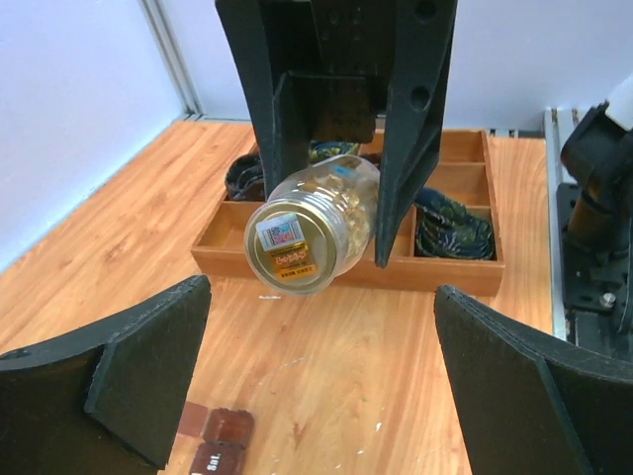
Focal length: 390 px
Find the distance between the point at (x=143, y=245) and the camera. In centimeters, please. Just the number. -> 54.7
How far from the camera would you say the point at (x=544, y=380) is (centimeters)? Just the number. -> 7.4
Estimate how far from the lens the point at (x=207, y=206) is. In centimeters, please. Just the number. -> 59.1
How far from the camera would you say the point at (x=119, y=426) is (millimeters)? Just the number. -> 86
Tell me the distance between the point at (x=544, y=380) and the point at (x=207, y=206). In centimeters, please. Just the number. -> 56.8
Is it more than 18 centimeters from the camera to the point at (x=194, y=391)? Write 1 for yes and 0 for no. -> 1
